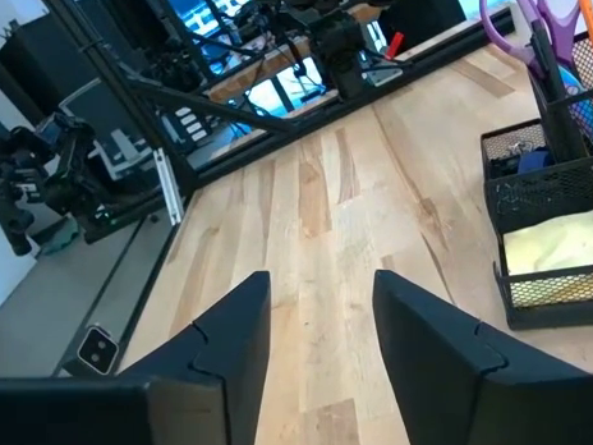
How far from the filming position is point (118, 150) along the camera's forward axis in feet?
11.05

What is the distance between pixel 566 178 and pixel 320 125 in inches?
19.86

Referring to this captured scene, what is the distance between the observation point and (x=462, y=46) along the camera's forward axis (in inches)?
27.26

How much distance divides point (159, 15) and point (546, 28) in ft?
8.15

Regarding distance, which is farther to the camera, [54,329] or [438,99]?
[54,329]

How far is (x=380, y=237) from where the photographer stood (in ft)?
1.41

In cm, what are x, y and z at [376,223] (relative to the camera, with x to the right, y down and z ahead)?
(8.6, 0.1, 44.9)

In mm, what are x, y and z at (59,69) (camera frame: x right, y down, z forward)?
(-1958, -1261, 3371)

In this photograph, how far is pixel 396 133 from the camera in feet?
1.94

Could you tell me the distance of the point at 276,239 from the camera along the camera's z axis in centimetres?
52.5

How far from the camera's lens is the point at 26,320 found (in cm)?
322.2

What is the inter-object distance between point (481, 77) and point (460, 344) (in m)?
0.62

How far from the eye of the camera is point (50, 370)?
241.5 centimetres

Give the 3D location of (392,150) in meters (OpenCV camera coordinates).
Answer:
(0.129, -0.097, 0.557)

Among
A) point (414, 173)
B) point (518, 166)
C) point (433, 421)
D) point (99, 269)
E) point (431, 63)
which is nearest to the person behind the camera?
point (433, 421)

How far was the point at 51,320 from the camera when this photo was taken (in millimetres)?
2979

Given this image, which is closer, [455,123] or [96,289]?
[455,123]

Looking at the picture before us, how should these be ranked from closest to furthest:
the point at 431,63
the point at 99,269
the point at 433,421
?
the point at 433,421 < the point at 431,63 < the point at 99,269

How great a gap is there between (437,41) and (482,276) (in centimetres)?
60.2

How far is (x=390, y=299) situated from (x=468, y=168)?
0.40 m

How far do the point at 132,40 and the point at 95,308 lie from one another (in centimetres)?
172.1

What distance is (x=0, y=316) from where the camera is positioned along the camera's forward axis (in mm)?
3592

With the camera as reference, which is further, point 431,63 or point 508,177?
point 431,63
